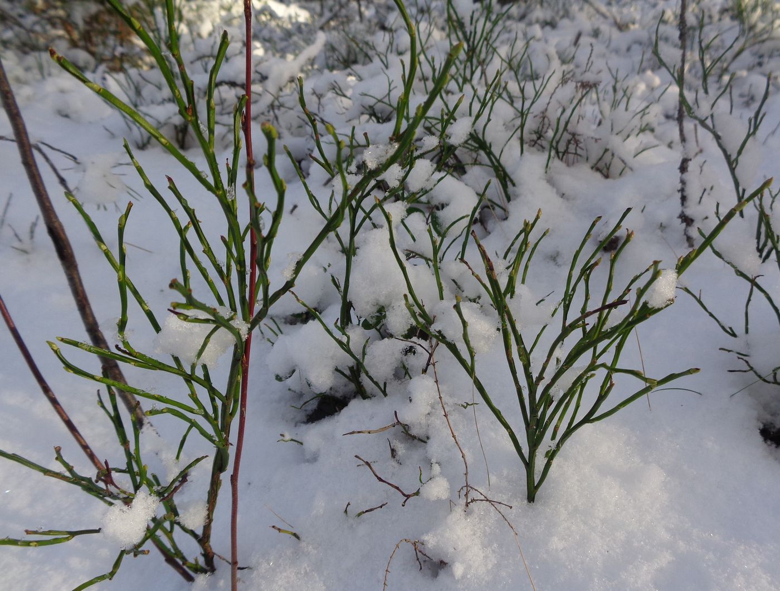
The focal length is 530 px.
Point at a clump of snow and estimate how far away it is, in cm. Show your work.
Position in the image: (195, 337)
Opposite edges: (154, 341), (248, 332)
Apparent size = √((248 − 154)² + (341 − 332)²) = 94 px
Real size ≈ 3.0 cm
Distance from the camera = focal length × real size ÷ apparent size = 530 × 3.0 ÷ 94 = 16.9 cm
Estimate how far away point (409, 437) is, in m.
0.254
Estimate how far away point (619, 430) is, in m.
0.240
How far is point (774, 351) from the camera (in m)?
0.243
